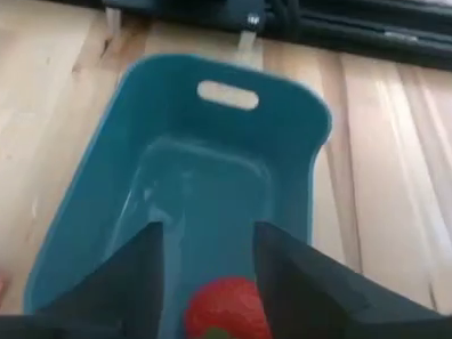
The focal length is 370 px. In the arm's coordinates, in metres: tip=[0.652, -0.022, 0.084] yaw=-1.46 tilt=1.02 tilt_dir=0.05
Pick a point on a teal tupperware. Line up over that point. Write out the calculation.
Teal tupperware: at (198, 163)
Spot straight below the gripper: (189, 298)
Offset right in the picture ≈ 0.009 m
Offset up in the picture ≈ 0.089 m
Picture right, in the arm's axes = (cos(yaw), sin(yaw)) = (cos(-1.46), sin(-1.46)) = (0.111, -0.994)
Picture up, in the arm's axes = (-sin(yaw), cos(yaw)) = (0.994, 0.111)
Move = offset right × picture right + offset up × picture up = 0.009 × (0.111, -0.994) + 0.089 × (0.994, 0.111) = (0.089, 0.001) m
Target = tip + move = (0.652, -0.022) + (0.089, 0.001) = (0.741, -0.021) m
Distance to move = √(0.089² + 0.001²) = 0.089 m
Lined up already (within 0.02 m)? 0.089 ≥ 0.02, so no
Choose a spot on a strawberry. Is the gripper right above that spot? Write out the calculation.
Strawberry: at (225, 322)
Spot straight below the gripper: (189, 298)
Offset right in the picture ≈ 0.013 m
Offset up in the picture ≈ -0.010 m
Picture right, in the arm's axes = (cos(yaw), sin(yaw)) = (cos(-1.46), sin(-1.46)) = (0.111, -0.994)
Picture up, in the arm's axes = (-sin(yaw), cos(yaw)) = (0.994, 0.111)
Move = offset right × picture right + offset up × picture up = 0.013 × (0.111, -0.994) + (-0.010) × (0.994, 0.111) = (-0.008, -0.014) m
Target = tip + move = (0.652, -0.022) + (-0.008, -0.014) = (0.644, -0.036) m
Distance to move = √((-0.008)² + (-0.014)²) = 0.016 m
Lined up (within 0.02 m)? 0.016 < 0.02, so yes
